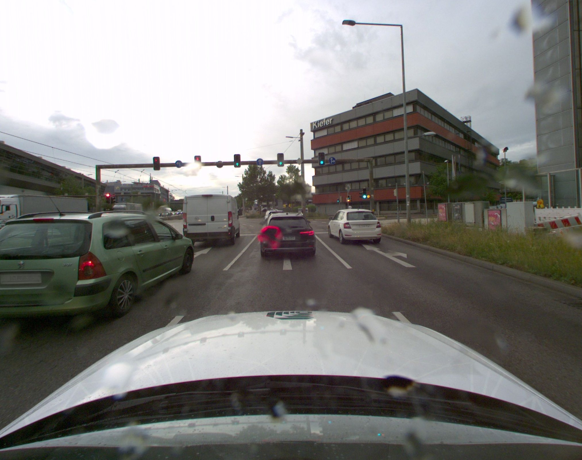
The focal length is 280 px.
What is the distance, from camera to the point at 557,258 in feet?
20.1

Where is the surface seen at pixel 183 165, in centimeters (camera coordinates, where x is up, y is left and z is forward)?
(512, 857, 2164)

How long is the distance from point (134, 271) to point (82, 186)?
259 ft

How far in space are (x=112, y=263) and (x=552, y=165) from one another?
86.6ft

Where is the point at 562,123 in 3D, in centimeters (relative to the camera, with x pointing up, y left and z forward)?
(707, -1818, 1855)

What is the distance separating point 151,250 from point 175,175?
61.1ft

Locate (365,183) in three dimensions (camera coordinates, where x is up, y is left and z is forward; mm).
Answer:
(8880, -13997, 52587)

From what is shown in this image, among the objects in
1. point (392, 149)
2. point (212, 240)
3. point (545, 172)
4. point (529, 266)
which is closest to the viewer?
point (529, 266)

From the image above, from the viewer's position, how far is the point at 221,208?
37.5ft

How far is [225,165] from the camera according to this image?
2181 cm

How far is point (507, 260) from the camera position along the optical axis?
266 inches

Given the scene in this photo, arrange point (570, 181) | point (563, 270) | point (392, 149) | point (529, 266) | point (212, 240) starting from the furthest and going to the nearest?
point (392, 149) > point (570, 181) > point (212, 240) > point (529, 266) > point (563, 270)

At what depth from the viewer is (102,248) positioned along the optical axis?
3.72 meters

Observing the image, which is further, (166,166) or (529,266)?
(166,166)

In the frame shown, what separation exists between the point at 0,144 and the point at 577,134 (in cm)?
8332

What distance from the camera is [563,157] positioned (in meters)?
18.8

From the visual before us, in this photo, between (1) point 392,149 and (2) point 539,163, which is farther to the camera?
(1) point 392,149

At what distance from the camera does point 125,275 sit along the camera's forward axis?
13.5 ft

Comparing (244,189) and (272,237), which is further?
(244,189)

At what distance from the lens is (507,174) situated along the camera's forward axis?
1628 inches

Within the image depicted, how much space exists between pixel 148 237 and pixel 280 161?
57.3 feet

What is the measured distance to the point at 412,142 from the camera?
4525 cm

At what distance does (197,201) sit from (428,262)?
8615 millimetres
